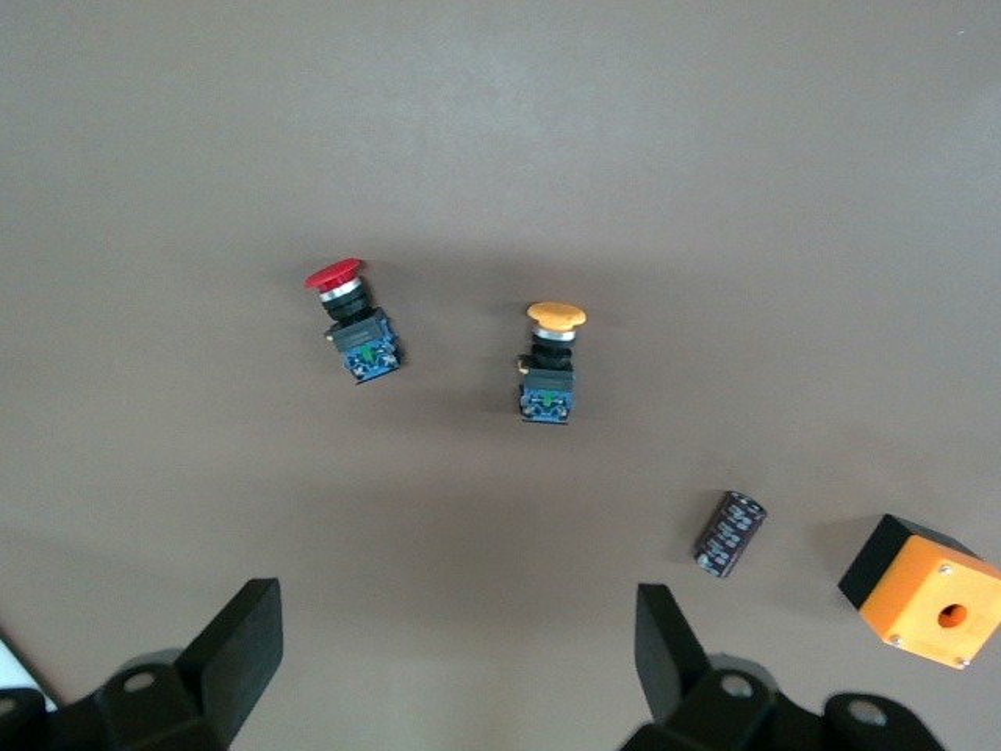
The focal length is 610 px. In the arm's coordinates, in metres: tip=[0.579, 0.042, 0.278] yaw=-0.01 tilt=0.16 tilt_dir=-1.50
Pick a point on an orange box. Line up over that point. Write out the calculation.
Orange box: at (925, 592)
Going straight down, the gripper lands at: (480, 353)
Gap right in the picture ≈ 0.317 m
Gap up in the picture ≈ -0.165 m
Picture right, in the arm's axes = (cos(yaw), sin(yaw)) = (cos(-0.01), sin(-0.01)) = (1.000, -0.010)
Picture up, in the arm's axes = (-sin(yaw), cos(yaw)) = (0.010, 1.000)
Move = gap right × picture right + gap up × picture up = 0.317 × (1.000, -0.010) + (-0.165) × (0.010, 1.000) = (0.315, -0.168) m
Target = tip + move = (0.579, 0.042) + (0.315, -0.168) = (0.894, -0.126) m
Distance to move = √(0.315² + (-0.168)²) = 0.357 m
Lined up already (within 0.02 m)? 0.357 ≥ 0.02, so no
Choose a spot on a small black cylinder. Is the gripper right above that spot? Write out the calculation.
Small black cylinder: at (728, 531)
Going straight down, the gripper lands at: (480, 353)
Gap right in the picture ≈ 0.186 m
Gap up in the picture ≈ -0.136 m
Picture right, in the arm's axes = (cos(yaw), sin(yaw)) = (cos(-0.01), sin(-0.01)) = (1.000, -0.010)
Picture up, in the arm's axes = (-sin(yaw), cos(yaw)) = (0.010, 1.000)
Move = gap right × picture right + gap up × picture up = 0.186 × (1.000, -0.010) + (-0.136) × (0.010, 1.000) = (0.185, -0.138) m
Target = tip + move = (0.579, 0.042) + (0.185, -0.138) = (0.764, -0.096) m
Distance to move = √(0.185² + (-0.138)²) = 0.231 m
Lined up (within 0.02 m)? 0.231 ≥ 0.02, so no
